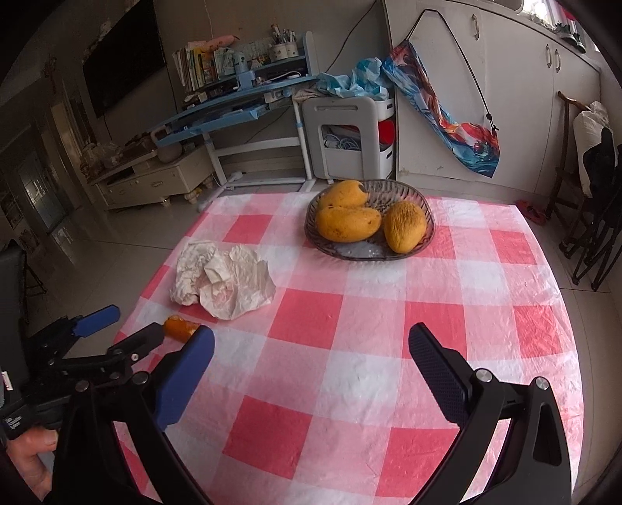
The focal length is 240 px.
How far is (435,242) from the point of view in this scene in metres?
0.24

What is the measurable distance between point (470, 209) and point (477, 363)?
0.21 metres

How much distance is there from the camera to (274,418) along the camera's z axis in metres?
0.15

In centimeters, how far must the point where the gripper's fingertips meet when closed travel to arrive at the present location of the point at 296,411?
7.6

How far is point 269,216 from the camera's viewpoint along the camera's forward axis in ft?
1.03

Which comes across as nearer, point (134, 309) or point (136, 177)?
point (134, 309)

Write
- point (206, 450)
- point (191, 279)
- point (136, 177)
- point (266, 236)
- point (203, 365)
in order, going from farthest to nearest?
point (136, 177)
point (266, 236)
point (191, 279)
point (206, 450)
point (203, 365)

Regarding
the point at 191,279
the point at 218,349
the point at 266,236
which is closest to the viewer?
the point at 218,349

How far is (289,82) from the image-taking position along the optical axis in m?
0.65

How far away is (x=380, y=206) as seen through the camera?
0.27 meters

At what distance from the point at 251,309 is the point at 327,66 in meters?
1.24

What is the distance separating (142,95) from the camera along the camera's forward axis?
1.16 m

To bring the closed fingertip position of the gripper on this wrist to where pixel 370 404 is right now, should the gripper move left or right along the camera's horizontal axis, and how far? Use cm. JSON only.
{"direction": "right", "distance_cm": 4.1}

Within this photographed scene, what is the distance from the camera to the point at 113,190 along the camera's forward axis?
1.50m

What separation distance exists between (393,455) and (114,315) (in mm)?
287

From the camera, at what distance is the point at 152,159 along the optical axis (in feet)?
4.00

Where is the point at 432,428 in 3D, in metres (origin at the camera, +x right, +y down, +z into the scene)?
(0.084, 0.116, 0.120)

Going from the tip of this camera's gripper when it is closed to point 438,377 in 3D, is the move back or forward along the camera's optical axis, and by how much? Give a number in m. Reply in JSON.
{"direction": "back", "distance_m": 0.054}

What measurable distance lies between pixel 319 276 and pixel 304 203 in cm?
13.0

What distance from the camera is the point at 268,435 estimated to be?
137 mm

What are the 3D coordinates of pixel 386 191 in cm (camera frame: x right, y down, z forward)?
(9.7, -9.0, 29.0)

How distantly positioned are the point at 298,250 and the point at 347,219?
0.07m

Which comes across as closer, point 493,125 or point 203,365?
point 203,365

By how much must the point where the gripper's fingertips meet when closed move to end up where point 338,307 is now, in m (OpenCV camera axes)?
(0.023, 0.005, 0.078)

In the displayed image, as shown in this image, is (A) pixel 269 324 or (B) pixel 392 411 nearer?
(B) pixel 392 411

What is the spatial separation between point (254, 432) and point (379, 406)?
93mm

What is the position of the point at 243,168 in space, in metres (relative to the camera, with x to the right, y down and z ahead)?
(-0.464, -0.628, 1.506)
